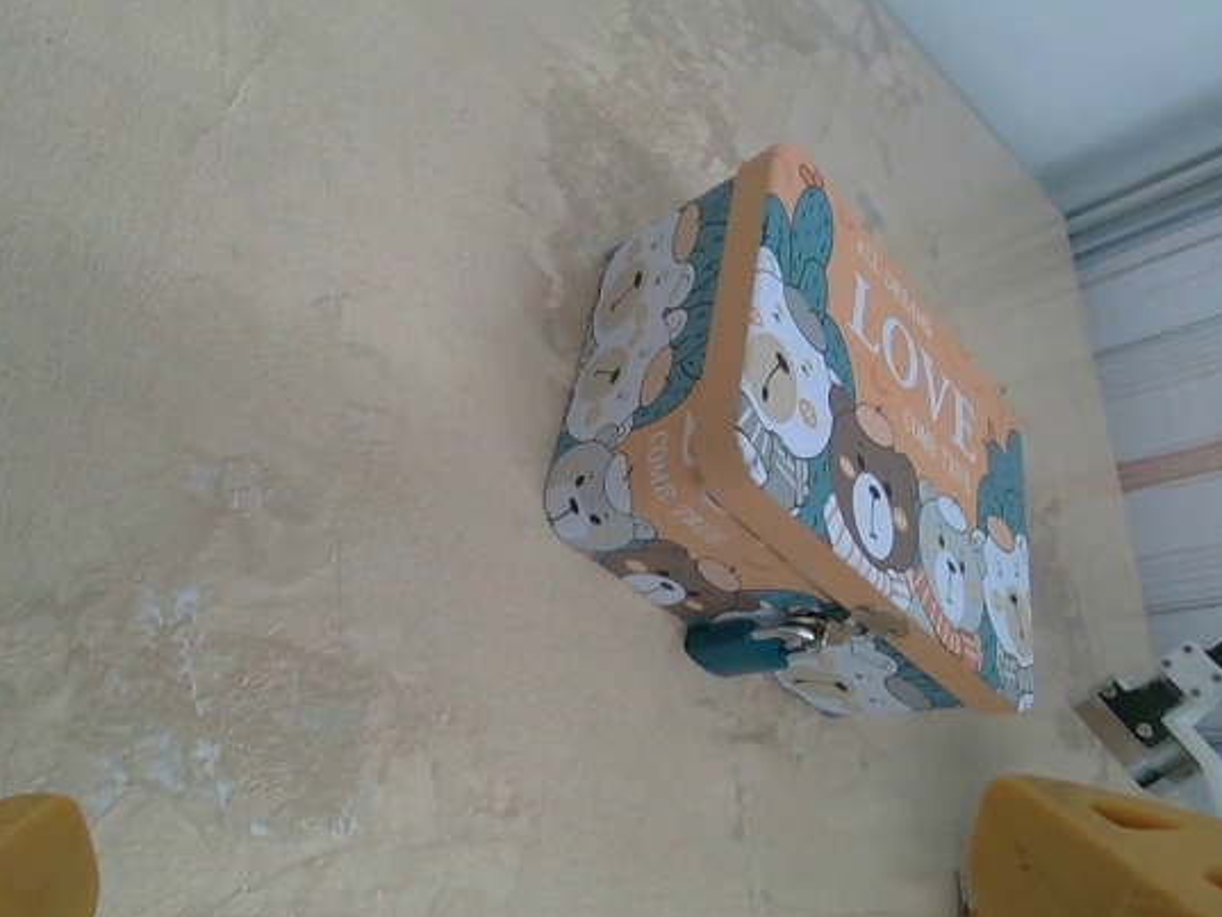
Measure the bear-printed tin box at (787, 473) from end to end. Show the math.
Real size ≈ 19.8 cm
Edge pixels: (610, 255), (977, 708)
Size in pixels = √((977 − 610)² + (708 − 255)²) = 583 px
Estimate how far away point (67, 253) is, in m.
0.193
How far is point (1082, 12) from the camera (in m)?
0.697
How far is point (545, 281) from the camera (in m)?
0.297
